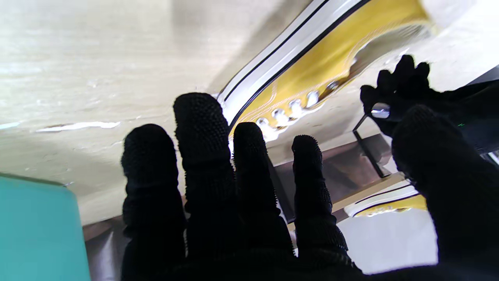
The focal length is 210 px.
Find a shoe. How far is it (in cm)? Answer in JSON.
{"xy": [344, 32], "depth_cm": 15.3}
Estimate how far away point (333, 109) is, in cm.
39.6
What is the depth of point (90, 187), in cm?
28.9
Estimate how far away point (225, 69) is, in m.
0.195
